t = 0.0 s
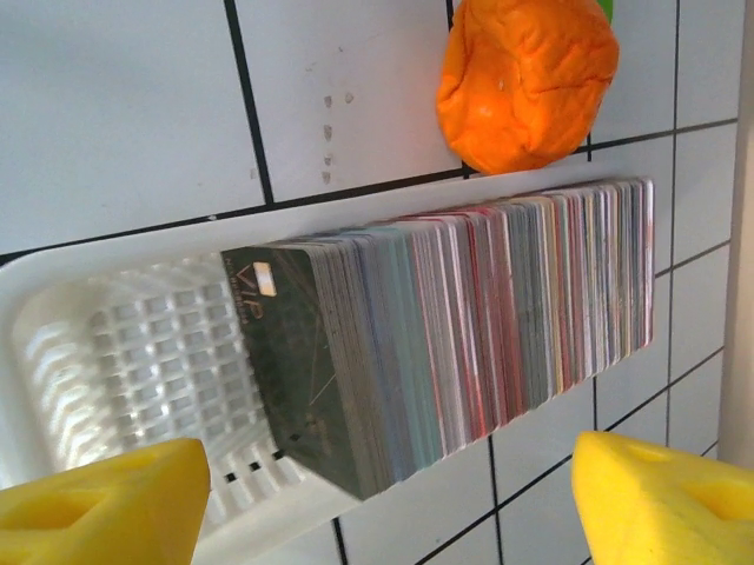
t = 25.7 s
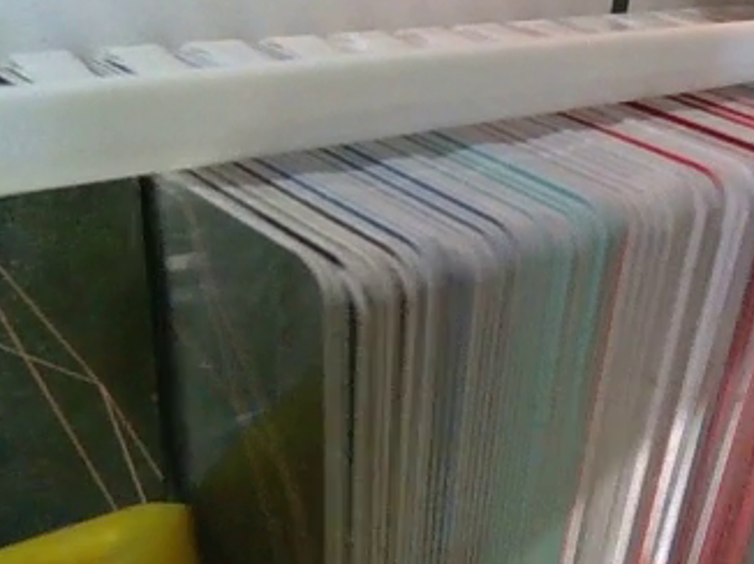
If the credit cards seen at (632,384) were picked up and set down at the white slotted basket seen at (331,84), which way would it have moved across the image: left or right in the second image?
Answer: left
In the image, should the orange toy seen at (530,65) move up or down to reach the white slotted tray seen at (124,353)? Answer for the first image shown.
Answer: down
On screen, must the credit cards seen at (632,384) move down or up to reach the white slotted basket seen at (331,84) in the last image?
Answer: up
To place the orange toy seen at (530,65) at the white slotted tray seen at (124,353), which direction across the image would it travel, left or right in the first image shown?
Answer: left
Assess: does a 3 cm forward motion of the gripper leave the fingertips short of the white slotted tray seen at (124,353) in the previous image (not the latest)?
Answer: yes
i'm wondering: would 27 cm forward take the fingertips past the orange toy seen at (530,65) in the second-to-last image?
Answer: yes
